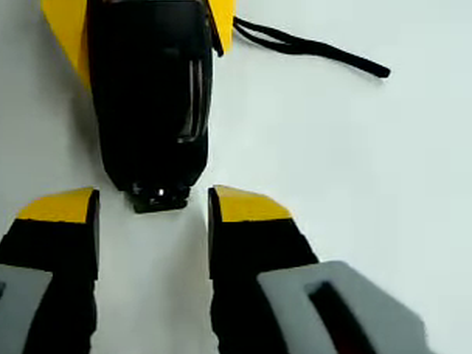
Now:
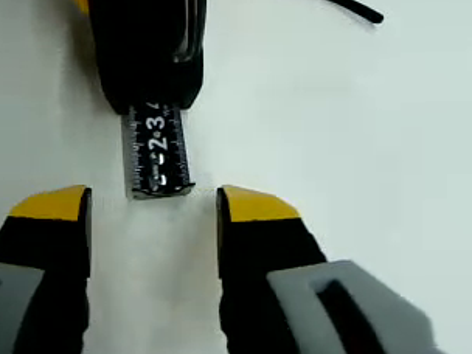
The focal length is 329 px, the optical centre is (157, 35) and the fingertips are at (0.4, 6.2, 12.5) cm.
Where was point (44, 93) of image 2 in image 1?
[46, 164]
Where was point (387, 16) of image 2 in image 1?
[393, 69]
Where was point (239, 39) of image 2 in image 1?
[246, 107]
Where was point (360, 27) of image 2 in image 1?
[368, 83]
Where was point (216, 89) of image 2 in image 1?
[223, 154]
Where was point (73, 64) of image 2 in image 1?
[75, 137]
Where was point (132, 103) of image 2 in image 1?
[135, 181]
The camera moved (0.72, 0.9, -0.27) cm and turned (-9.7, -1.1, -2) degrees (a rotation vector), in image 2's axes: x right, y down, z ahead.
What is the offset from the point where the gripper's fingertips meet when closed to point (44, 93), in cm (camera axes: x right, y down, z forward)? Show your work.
In image 1: (46, 164)
Lens distortion: too large to triangulate
Estimated depth ≈ 15.8 cm
Right of the camera ≈ -5.8 cm
Down from the camera ≈ 2.9 cm
Offset = (right, down, depth) - fingertips = (-5.8, 2.9, 15.8) - (0.4, 6.2, 12.5) = (-6.2, -3.3, 3.3) cm
Would the fingertips close on that exact spot? no
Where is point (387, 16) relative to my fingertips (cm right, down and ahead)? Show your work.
In image 1: (393, 69)
Lens distortion: too large to triangulate
Estimated depth ≈ 19.4 cm
Right of the camera ≈ 16.4 cm
Down from the camera ≈ -1.4 cm
Offset = (right, down, depth) - fingertips = (16.4, -1.4, 19.4) - (0.4, 6.2, 12.5) = (16.0, -7.6, 6.9) cm
Would the fingertips close on that exact spot? no
